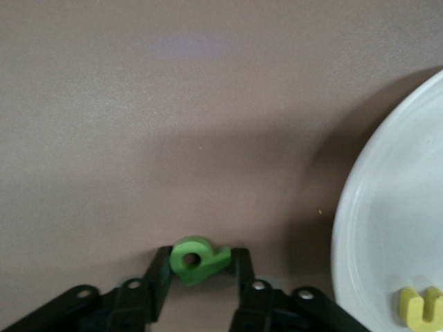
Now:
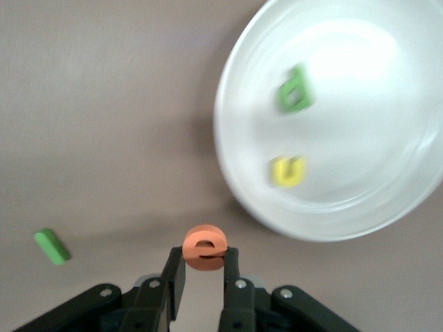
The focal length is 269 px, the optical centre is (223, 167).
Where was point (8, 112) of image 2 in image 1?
[59, 241]
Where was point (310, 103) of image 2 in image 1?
out of view
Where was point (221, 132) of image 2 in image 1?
[339, 273]
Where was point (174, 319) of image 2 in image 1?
on the gripper
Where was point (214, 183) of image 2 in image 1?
hidden
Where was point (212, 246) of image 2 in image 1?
moved
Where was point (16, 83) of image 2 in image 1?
[69, 207]
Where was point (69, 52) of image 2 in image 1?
[131, 167]
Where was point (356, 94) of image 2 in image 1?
out of view
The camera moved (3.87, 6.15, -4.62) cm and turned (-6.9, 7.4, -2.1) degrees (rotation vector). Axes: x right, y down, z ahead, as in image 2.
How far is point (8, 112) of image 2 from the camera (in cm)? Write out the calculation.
Match in image 1: (59, 241)
Lens distortion: small
Without the rotation = (59, 241) rotated by (6.9, -7.4, 2.1) degrees = (10, 205)
Shift in y = 205 - 112 = 93 px
Pixels from centre = 205 - 167 = 38 px
Depth = (focal length × move down - pixels from centre × move ahead) / shift = (269 × 6.15 - 38 × (-4.62)) / 93 = (1654.35 - (-175.56)) / 93 = 1829.91 / 93 = 19.7 cm
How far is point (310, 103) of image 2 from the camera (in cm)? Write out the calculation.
Match in image 1: out of view, so can't triangulate
Depth by eye ≈ 20.8 cm
